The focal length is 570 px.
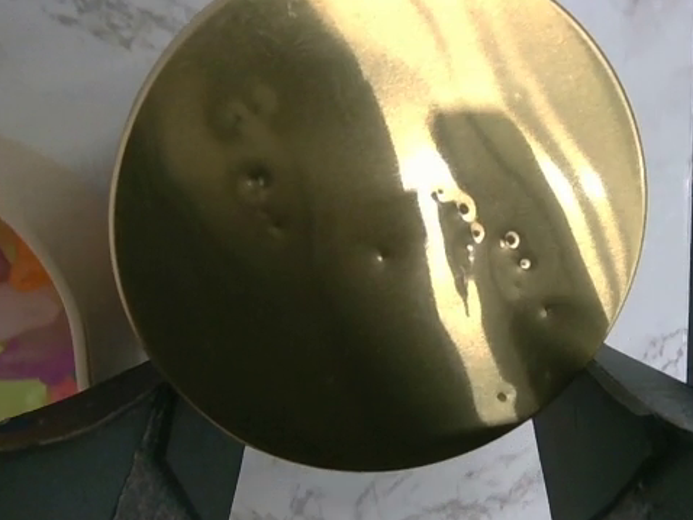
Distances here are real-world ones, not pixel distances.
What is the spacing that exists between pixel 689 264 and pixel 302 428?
136 millimetres

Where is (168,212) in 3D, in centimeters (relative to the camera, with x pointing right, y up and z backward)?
(-2.5, 0.7, -8.3)

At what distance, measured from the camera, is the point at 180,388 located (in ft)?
0.296

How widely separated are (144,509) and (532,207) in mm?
72

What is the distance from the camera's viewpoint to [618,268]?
0.294 ft

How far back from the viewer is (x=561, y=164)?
8.4 centimetres

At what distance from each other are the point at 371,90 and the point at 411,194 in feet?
0.052

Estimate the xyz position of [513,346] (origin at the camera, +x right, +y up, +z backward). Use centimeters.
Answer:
(2.7, -1.4, -9.2)

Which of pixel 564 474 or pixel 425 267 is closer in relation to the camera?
pixel 425 267

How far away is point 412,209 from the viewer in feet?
0.276

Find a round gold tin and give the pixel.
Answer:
[380,200]

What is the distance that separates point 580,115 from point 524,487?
0.140m

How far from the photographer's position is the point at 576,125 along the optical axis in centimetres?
8.3

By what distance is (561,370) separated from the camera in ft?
0.307

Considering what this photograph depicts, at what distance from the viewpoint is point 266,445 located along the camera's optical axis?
0.094 metres

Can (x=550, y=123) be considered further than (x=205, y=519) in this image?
No

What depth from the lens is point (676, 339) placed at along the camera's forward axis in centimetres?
17.2

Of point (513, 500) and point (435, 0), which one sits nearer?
point (435, 0)
